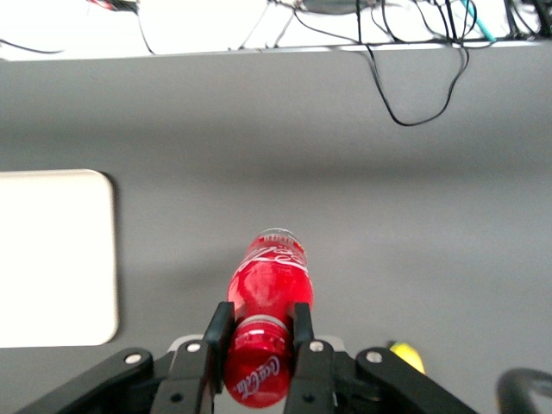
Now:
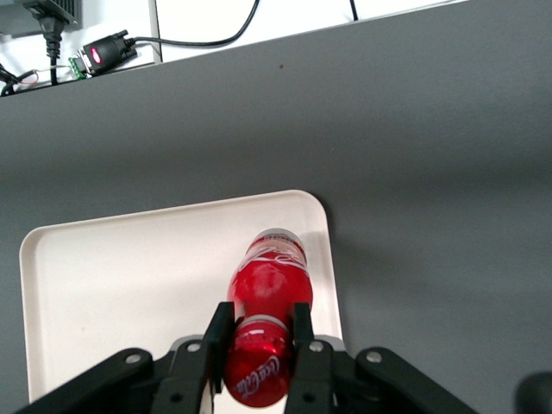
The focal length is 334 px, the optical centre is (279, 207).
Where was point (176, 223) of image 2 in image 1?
[7, 189]
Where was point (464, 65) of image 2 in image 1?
[217, 102]
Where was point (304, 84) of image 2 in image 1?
[110, 99]
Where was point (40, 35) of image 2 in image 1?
out of view
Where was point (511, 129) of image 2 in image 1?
[241, 150]
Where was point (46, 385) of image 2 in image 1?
out of view
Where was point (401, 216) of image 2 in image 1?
[165, 199]
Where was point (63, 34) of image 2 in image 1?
out of view
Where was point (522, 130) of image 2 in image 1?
[247, 151]
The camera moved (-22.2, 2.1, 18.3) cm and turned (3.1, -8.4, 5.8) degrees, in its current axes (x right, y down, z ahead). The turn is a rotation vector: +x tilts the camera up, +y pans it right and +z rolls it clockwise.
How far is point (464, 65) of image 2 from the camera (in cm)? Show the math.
Match in image 1: (217, 102)
Lens distortion: small
With the camera's turn undone = (217, 102) rotated by (-3.1, 8.4, -5.8) degrees = (258, 127)
Disparity in x = 258 − 464 = -206 px
Pixels from centre = 258 − 279 = -21 px
Depth = (focal length × move right − pixels from centre × move ahead) ÷ disparity = (334 × (-22.2) − (-21) × 18.3) ÷ (-206) = (-7414.8 − (-384.3)) ÷ (-206) = -7030.5 ÷ (-206) = 34.1 cm
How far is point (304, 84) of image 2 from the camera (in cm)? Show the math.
Match in image 1: (110, 99)
Lens distortion: small
With the camera's turn undone = (110, 99) rotated by (-3.1, 8.4, -5.8) degrees = (161, 138)
Disparity in x = 161 − 304 = -143 px
Pixels from centre = 161 − 279 = -118 px
Depth = (focal length × move right − pixels from centre × move ahead) ÷ disparity = (334 × (-22.2) − (-118) × 18.3) ÷ (-143) = (-7414.8 − (-2159.4)) ÷ (-143) = -5255.4 ÷ (-143) = 36.8 cm
